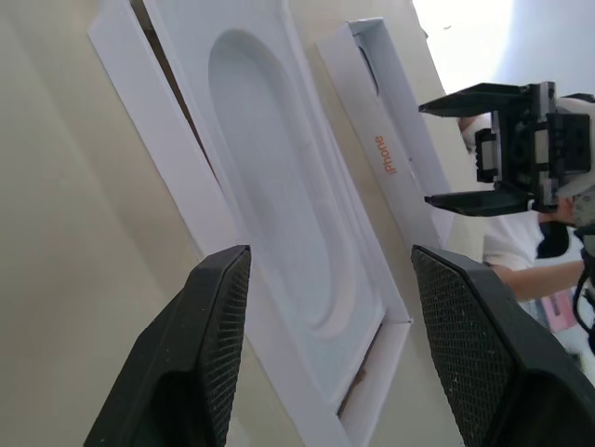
Operator: What's the length of the vector from the surface at [166, 233] to the surface at [300, 429] (cm)?
Robot: 9.7
Operator: I'm wondering how far the surface at [33, 116] is from the surface at [481, 200]. Measure in cm.
Robot: 23.3
Operator: Going by depth from the camera, is the surface at [481, 200] the nearer one relative to the surface at [33, 116]? (yes/no)
Robot: No.
Operator: Say which is nearer to the lens: the surface at [38, 316] or the surface at [332, 167].
Robot: surface at [38, 316]
Operator: The surface at [166, 233]: less than 9 centimeters from camera? (yes/no)
Robot: No.
Operator: The surface at [152, 159] is how far from the camera (cm)?
Robot: 13.1
Operator: Estimate how far from the lens the surface at [300, 429] is. Measure in cm.
Robot: 15.0
